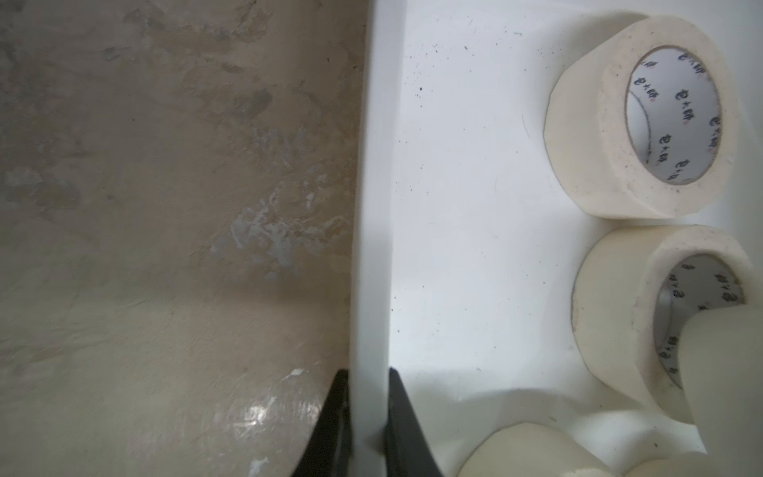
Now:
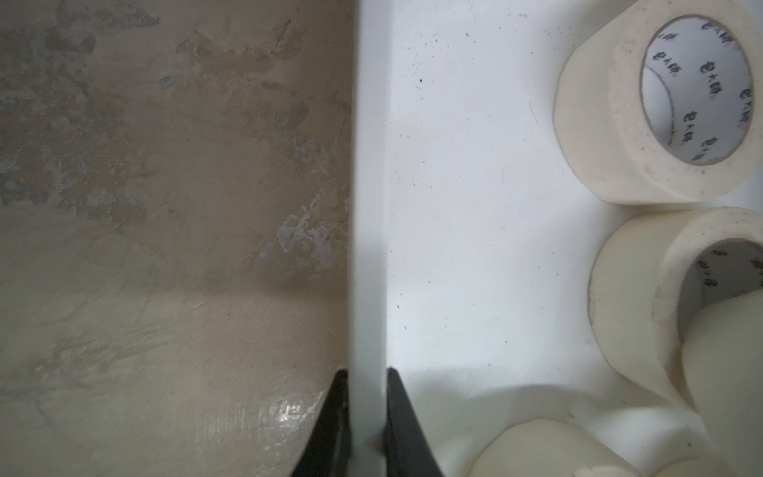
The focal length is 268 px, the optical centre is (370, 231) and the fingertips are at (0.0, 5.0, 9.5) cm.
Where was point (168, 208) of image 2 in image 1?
[106, 194]
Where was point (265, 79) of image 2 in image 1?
[225, 61]
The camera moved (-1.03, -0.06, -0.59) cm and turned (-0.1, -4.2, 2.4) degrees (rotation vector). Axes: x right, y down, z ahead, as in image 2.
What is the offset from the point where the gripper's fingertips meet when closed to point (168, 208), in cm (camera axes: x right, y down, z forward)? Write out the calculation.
Match in image 1: (106, 194)
Lens distortion: small
With the camera's turn undone = (106, 194) rotated by (0.1, 4.2, -2.4) degrees = (141, 206)
Disparity in x = 141 − 168 = -27 px
Pixels from centre = 141 − 370 = -229 px
Depth = (focal length × move right − pixels from centre × move ahead) / disparity = (268 × (-1.03) − (-229) × (-0.59)) / (-27) = (-276.04 − 135.11) / (-27) = -411.15 / (-27) = 15.2 cm
Right of the camera = (x − centre x) × depth / focal length = (168 − 370) × 15.2 / 268 = -11.5 cm
Down from the camera = (y − centre y) × depth / focal length = (208 − 231) × 15.2 / 268 = -1.3 cm
Offset = (right, down, depth) − fingertips = (-11.5, -1.3, 15.2) − (0.0, 5.0, 9.5) = (-11.5, -6.3, 5.7) cm
Is that point where the fingertips would close? no
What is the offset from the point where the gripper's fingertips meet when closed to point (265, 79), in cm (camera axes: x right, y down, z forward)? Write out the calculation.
Match in image 1: (225, 61)
Lens distortion: small
With the camera's turn undone = (225, 61) rotated by (0.1, 4.2, -2.4) degrees = (243, 72)
Disparity in x = 243 − 265 = -22 px
Pixels from centre = 243 − 370 = -127 px
Depth = (focal length × move right − pixels from centre × move ahead) / disparity = (268 × (-1.03) − (-127) × (-0.59)) / (-22) = (-276.04 − 74.93) / (-22) = -350.97 / (-22) = 16.0 cm
Right of the camera ≈ -6.3 cm
Down from the camera ≈ -8.5 cm
Offset = (right, down, depth) − fingertips = (-6.3, -8.5, 16.0) − (0.0, 5.0, 9.5) = (-6.3, -13.5, 6.5) cm
Is that point where the fingertips would close? no
